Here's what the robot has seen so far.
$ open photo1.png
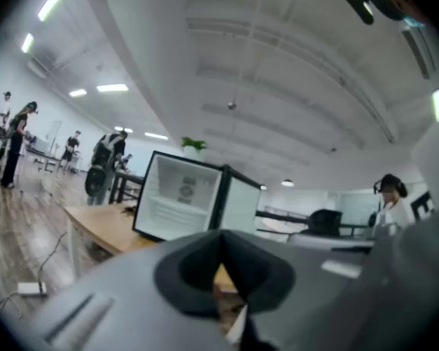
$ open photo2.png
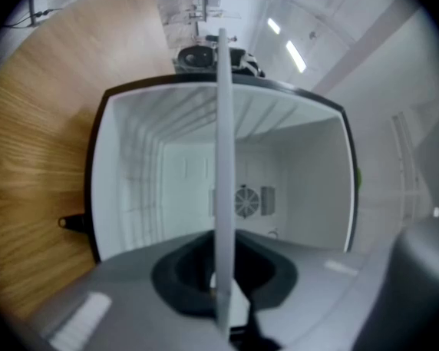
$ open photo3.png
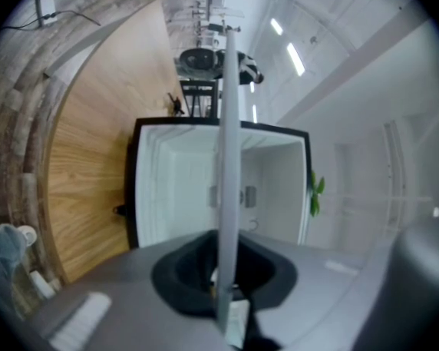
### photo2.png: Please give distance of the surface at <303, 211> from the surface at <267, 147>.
About 0.21 metres.

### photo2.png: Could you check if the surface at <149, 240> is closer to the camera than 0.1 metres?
no

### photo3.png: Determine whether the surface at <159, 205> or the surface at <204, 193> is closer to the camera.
It's the surface at <159, 205>.

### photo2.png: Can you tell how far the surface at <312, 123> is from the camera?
0.19 metres, roughly.

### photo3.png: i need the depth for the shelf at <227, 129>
It's about 0.08 metres away.

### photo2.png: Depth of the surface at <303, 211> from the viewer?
Roughly 0.25 metres.

